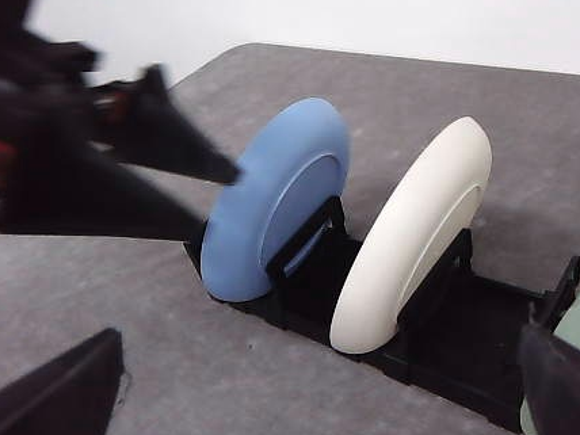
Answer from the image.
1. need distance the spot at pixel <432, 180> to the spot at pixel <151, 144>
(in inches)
Approximately 6.5 in
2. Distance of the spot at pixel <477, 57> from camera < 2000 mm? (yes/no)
Yes
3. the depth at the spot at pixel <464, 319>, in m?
Approximately 0.508 m
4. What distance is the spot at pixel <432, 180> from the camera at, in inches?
Approximately 14.5 in
